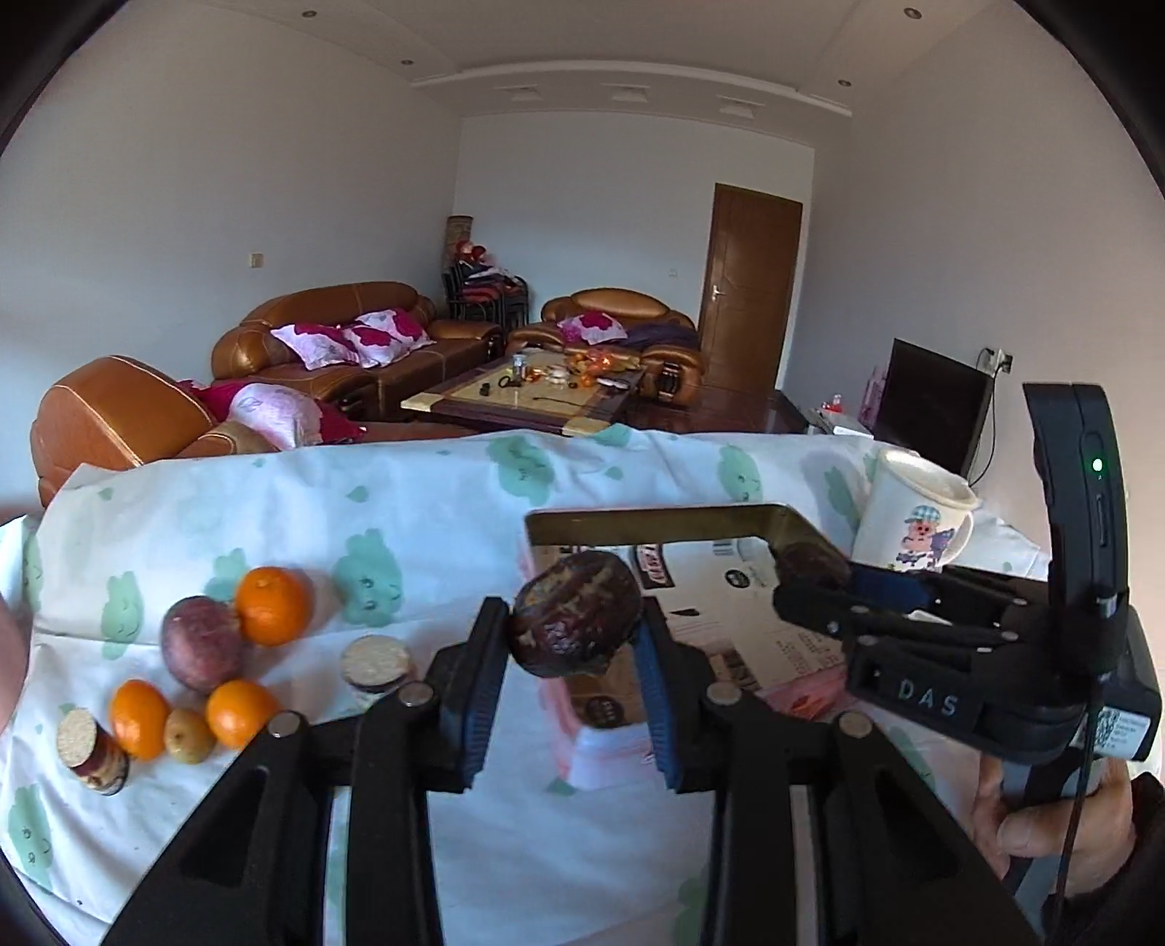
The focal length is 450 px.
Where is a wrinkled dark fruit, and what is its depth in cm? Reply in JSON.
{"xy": [576, 615], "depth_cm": 10.1}
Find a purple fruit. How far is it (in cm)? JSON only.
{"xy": [201, 653], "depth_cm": 14.6}
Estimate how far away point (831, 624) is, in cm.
14.5
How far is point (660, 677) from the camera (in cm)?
8.7
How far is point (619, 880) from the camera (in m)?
0.12
